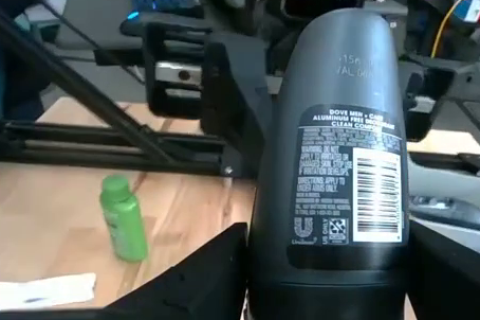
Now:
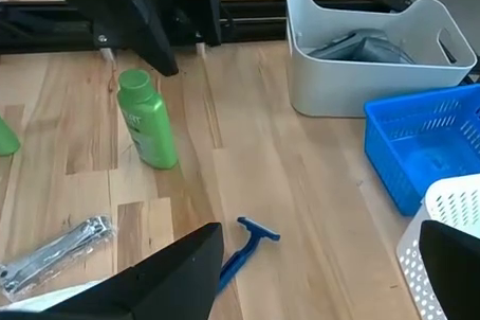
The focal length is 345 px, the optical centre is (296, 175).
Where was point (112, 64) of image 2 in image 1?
[229, 190]
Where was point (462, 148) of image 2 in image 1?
out of view
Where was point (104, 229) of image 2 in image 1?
out of view
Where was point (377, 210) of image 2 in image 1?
out of view
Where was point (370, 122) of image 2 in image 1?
hidden
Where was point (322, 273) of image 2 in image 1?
out of view
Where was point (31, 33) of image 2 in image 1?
[175, 158]
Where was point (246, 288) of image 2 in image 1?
out of view
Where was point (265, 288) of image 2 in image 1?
out of view
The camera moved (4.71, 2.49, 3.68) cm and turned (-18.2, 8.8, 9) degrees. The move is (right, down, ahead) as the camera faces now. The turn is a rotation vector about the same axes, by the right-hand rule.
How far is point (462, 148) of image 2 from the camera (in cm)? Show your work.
In image 1: out of view, so can't triangulate
Estimated depth ≈ 39.3 cm
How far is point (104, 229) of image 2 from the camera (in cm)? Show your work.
In image 1: out of view, so can't triangulate
Estimated depth ≈ 27.7 cm
